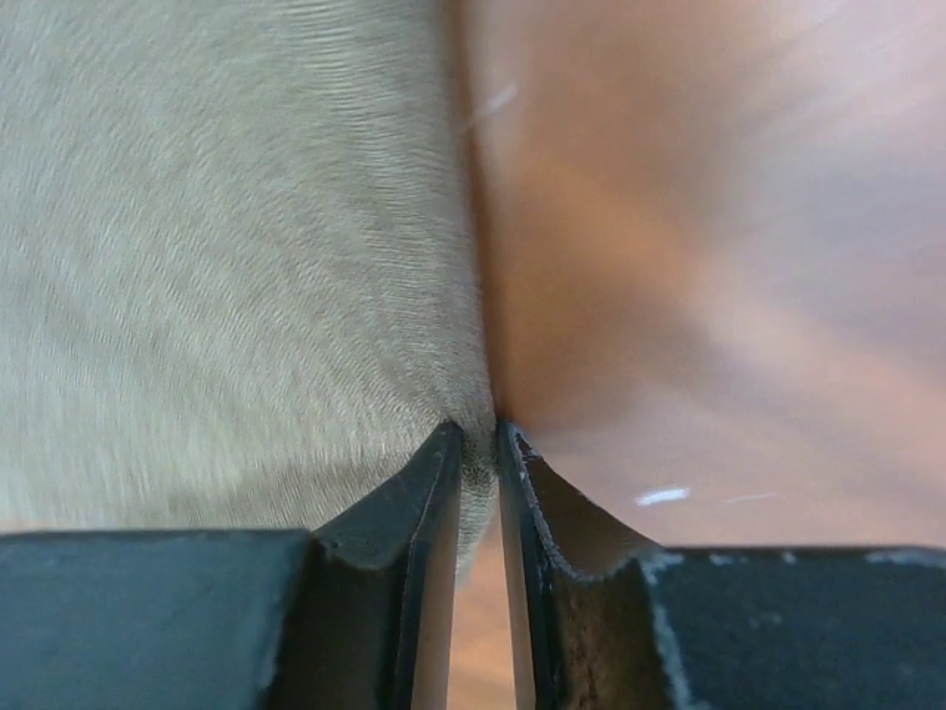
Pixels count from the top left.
Is the cloth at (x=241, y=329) left or right of the robot hand? Tell me briefly. Answer: I'd say left.
What's the approach distance from the fingertips to the cloth? Tell me briefly. Answer: 0.007 m ahead.
